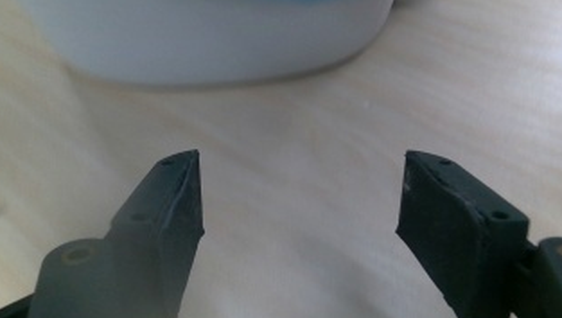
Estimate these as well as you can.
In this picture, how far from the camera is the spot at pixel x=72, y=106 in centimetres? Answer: 18.5
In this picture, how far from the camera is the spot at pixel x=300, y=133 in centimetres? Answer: 17.6
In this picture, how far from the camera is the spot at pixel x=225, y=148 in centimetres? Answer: 17.3
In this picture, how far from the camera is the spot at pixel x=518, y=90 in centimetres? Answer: 18.9
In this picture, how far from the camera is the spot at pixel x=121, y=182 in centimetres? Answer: 16.4
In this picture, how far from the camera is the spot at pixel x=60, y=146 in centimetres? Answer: 17.3
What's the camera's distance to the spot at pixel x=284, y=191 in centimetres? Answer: 16.2
